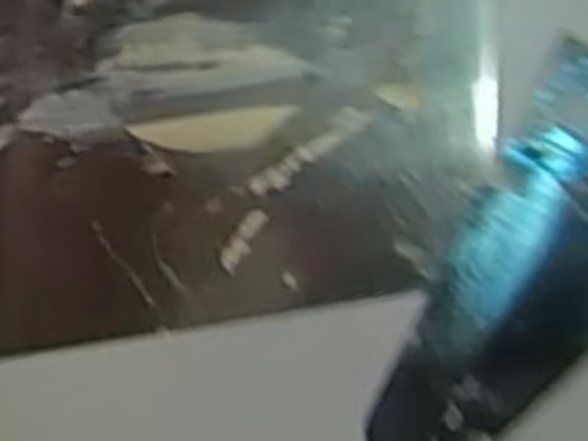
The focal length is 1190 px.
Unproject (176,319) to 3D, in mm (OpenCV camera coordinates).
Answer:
(-25, 21, 253)

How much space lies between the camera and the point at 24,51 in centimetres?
27.3

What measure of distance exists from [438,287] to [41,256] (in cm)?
8.6

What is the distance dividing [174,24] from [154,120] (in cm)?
2.4

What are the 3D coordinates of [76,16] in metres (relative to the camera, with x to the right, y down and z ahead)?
(-0.049, -0.046, 0.274)

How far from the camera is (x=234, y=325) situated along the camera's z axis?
9.82 inches

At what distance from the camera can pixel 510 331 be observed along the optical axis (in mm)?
244

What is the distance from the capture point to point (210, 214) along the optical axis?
0.845 ft

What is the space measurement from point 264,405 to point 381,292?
34 millimetres

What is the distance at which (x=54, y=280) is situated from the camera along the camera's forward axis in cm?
26.0

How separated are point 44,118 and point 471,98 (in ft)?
0.309

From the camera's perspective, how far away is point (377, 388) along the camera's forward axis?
0.243 metres

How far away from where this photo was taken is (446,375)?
0.795 ft

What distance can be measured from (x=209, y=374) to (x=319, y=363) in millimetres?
23

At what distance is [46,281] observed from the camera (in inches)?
10.24

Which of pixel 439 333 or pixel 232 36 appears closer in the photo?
pixel 439 333

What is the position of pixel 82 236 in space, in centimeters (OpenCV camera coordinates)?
(-4.5, 0.3, 26.2)

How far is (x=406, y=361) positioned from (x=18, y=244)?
88mm

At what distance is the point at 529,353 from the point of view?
0.242 metres
